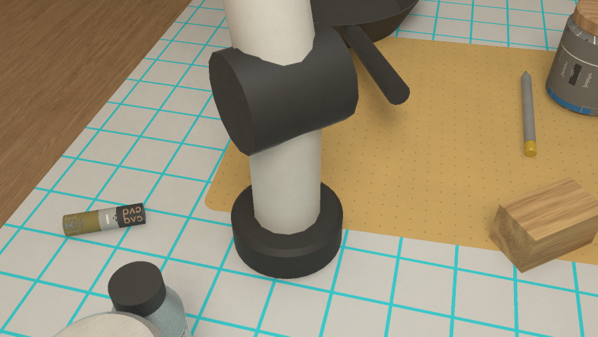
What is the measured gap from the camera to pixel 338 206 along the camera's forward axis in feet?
1.48

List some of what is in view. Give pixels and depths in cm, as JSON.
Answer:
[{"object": "marker", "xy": [528, 116], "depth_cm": 57.2}, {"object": "block", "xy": [545, 224], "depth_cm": 42.7}, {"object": "battery", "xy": [103, 219], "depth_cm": 46.9}, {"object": "bottle", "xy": [148, 298], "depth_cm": 30.7}]

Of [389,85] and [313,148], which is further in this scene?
[389,85]

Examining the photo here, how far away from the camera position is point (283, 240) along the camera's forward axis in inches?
16.75

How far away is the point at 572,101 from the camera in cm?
58.0

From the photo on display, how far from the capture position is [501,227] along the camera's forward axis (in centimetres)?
45.0

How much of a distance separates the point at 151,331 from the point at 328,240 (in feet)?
0.60

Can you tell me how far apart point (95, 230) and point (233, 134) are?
0.18 m

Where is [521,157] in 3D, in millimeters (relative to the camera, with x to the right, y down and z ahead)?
(215, -11, 542)

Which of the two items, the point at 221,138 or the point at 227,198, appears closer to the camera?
the point at 227,198

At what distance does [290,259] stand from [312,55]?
0.517 feet

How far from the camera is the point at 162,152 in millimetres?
554

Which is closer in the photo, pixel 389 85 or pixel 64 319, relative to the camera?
pixel 64 319

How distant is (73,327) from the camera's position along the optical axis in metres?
0.28

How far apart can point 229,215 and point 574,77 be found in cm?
37.1

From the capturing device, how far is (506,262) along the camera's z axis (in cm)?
45.2

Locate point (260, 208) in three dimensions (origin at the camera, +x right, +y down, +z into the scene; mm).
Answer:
(-29, 30, 422)

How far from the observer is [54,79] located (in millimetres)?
2173
